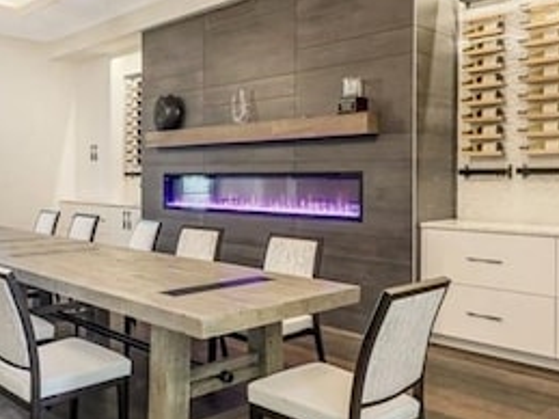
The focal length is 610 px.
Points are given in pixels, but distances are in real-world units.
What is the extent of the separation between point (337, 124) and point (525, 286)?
172 cm

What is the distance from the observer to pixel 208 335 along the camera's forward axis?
2089 mm

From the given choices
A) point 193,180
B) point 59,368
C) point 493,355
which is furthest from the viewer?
point 193,180

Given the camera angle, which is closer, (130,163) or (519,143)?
(519,143)

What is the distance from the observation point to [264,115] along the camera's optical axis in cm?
551

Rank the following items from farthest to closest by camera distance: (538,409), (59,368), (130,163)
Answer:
(130,163) > (538,409) > (59,368)

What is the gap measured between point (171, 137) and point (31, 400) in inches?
167

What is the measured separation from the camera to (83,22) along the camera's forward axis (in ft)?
23.4

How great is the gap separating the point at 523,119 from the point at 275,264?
224 cm

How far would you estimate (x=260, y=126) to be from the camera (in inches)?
210

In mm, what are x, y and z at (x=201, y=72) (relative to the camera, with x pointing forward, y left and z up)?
(6081, 814, 1389)

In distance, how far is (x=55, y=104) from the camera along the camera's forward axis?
841 centimetres

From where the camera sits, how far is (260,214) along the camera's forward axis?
5.62m

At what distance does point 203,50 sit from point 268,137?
1.41 m

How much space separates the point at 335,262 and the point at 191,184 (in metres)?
2.10

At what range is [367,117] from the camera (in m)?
4.62

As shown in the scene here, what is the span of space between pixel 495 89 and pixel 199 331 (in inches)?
137

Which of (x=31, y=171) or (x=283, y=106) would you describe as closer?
(x=283, y=106)

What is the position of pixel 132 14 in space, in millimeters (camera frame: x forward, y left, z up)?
(6651, 1674, 2199)

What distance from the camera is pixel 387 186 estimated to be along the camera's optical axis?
467 cm

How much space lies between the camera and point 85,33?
741 cm

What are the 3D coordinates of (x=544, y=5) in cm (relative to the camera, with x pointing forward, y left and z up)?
(447, -180, 142)

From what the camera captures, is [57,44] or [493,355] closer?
[493,355]
